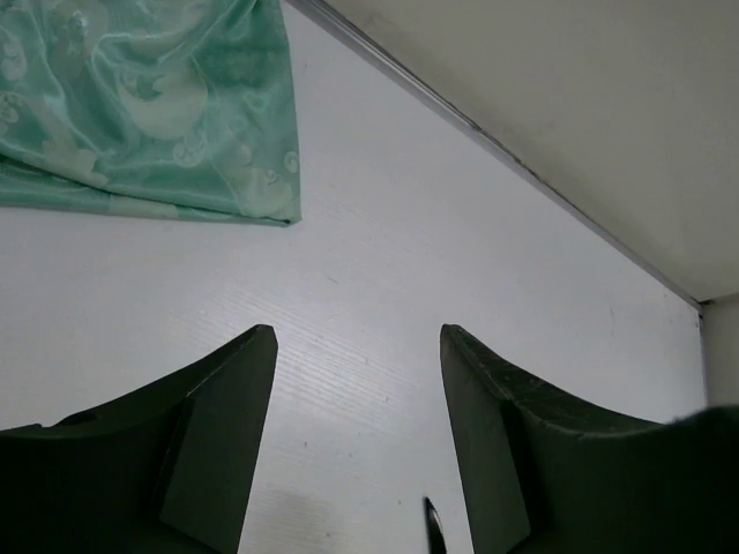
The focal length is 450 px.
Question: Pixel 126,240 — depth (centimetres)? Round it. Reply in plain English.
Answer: The camera is separated from pixel 126,240 by 34 centimetres.

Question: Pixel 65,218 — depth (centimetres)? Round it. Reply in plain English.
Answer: The camera is separated from pixel 65,218 by 32 centimetres.

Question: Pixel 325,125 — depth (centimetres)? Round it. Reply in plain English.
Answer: The camera is separated from pixel 325,125 by 46 centimetres.

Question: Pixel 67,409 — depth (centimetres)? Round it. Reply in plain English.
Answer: The camera is separated from pixel 67,409 by 29 centimetres.

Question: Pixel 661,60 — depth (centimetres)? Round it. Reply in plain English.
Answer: The camera is separated from pixel 661,60 by 49 centimetres.

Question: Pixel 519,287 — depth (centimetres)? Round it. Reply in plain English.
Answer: The camera is separated from pixel 519,287 by 56 centimetres.

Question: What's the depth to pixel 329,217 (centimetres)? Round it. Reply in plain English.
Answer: The distance between the lens and pixel 329,217 is 44 centimetres.

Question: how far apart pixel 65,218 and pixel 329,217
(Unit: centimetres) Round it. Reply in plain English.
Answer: Going straight from pixel 65,218 to pixel 329,217 covers 21 centimetres.

